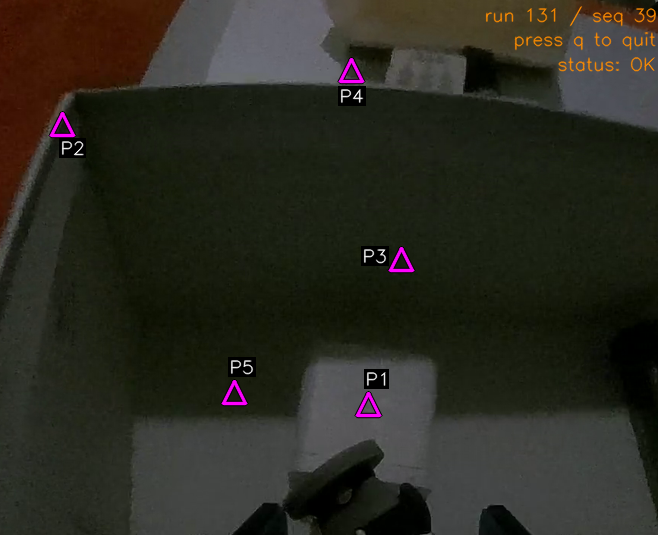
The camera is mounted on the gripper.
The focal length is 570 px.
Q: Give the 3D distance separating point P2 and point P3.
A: I'd say 143 millimeters.
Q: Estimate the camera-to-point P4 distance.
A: About 355 millimeters from the camera.
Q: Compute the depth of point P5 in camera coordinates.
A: The camera is 241 millimeters from point P5.
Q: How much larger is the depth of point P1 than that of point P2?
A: It's 63 millimeters deeper.
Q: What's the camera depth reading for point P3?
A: The camera is 236 millimeters from point P3.
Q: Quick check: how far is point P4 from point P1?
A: About 226 millimeters.
